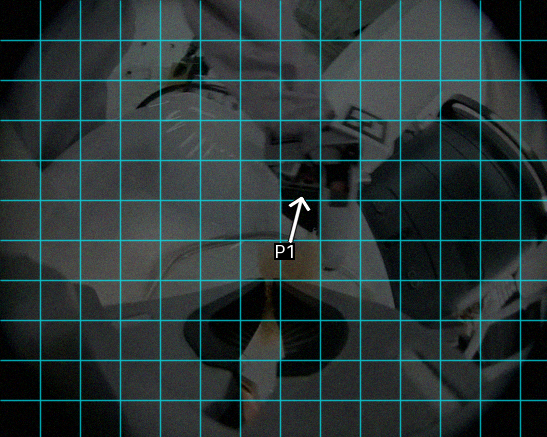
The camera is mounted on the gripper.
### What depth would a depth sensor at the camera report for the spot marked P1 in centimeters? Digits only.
16.7

